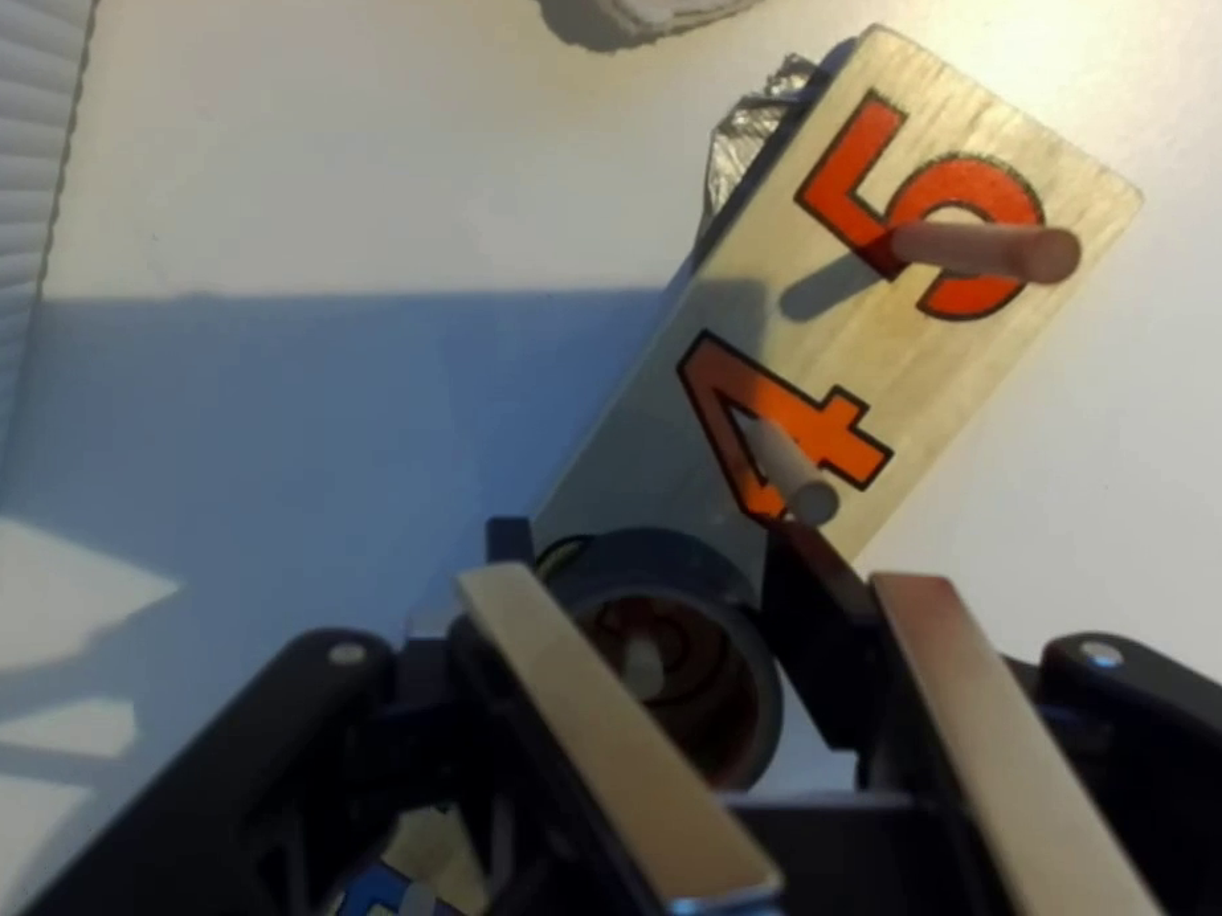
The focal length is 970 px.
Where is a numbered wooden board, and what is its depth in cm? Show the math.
Position in the image: (834, 342)
Edge pixels: (700, 263), (943, 445)
Apparent size = sqrt((943 - 700)**2 + (445 - 263)**2) = 304 px
True size ~ 5.4 cm
Depth = focal length * true size / apparent size = 970 * 5.4 / 304 = 17.2 cm
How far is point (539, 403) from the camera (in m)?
0.193
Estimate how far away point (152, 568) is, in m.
0.213
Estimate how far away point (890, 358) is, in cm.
17.0
